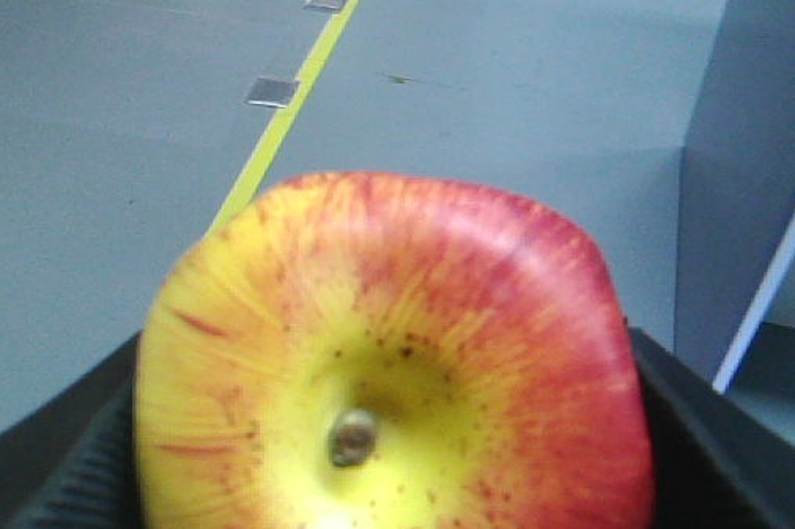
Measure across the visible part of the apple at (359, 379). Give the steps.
Actual size ≈ 6.3 cm
Opposite edges: (137, 379), (636, 379)
Size in the image = 636 - 137 = 499 px
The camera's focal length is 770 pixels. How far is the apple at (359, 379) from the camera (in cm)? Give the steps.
Depth = focal length * actual size / size in the image = 770 * 6.3 / 499 = 9.7 cm
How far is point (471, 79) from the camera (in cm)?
201.4
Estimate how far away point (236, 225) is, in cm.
10.5
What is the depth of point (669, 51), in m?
2.06
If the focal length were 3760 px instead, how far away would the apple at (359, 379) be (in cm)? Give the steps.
Depth = focal length * actual size / size in the image = 3760 * 6.3 / 499 = 47.5 cm
